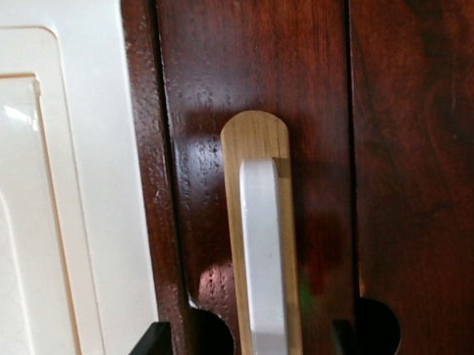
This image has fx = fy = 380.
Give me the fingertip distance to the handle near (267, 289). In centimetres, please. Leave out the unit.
2.6
